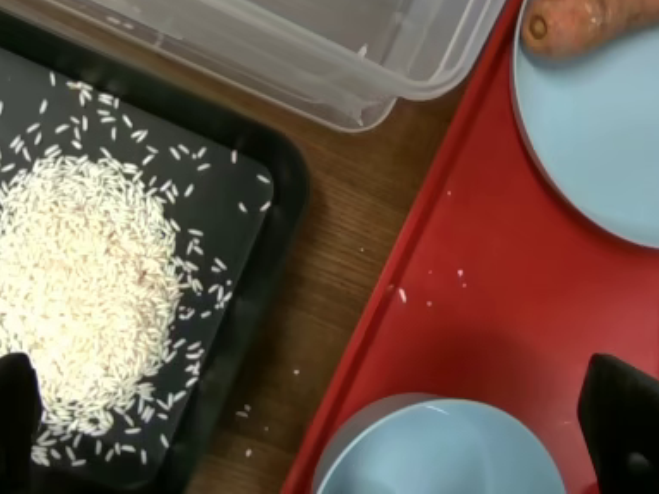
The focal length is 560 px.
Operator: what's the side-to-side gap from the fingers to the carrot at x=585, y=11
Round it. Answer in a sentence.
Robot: Lining my fingers up with the carrot at x=585, y=11 takes a sideways move of 13 cm right.
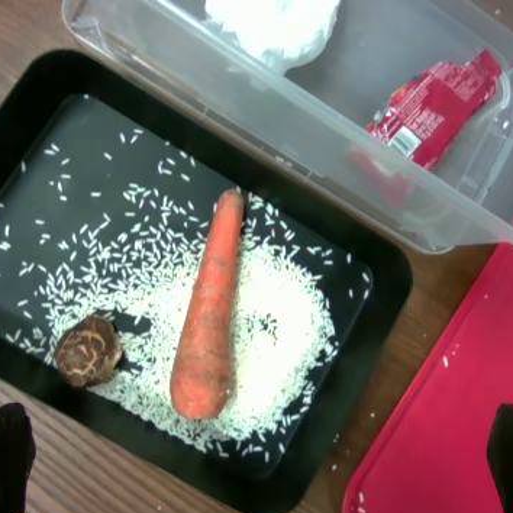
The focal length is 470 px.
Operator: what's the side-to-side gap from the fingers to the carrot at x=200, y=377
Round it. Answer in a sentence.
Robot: Lining my fingers up with the carrot at x=200, y=377 takes a sideways move of 4 cm left.
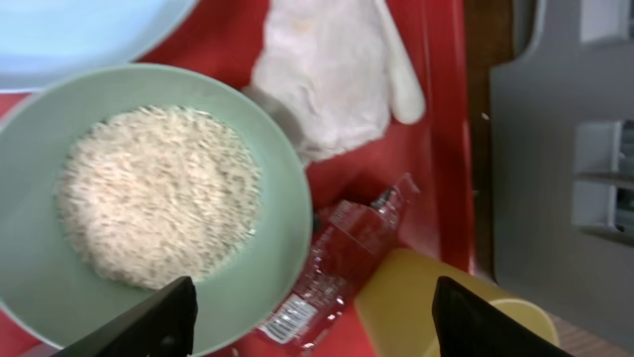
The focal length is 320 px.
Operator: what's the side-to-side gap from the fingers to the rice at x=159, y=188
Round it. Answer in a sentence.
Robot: Lining my fingers up with the rice at x=159, y=188 takes a sideways move of 7 cm left.
